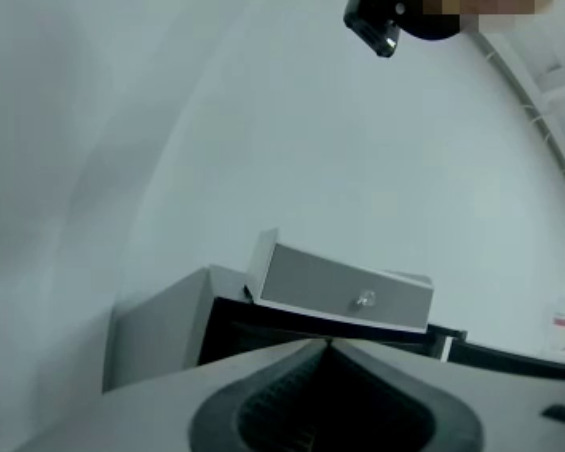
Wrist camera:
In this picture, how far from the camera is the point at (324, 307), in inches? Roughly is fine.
10 inches
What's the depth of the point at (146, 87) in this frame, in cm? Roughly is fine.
46 centimeters
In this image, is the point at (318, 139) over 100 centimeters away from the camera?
no
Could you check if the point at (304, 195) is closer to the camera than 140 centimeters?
yes
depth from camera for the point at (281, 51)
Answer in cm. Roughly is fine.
59 centimeters
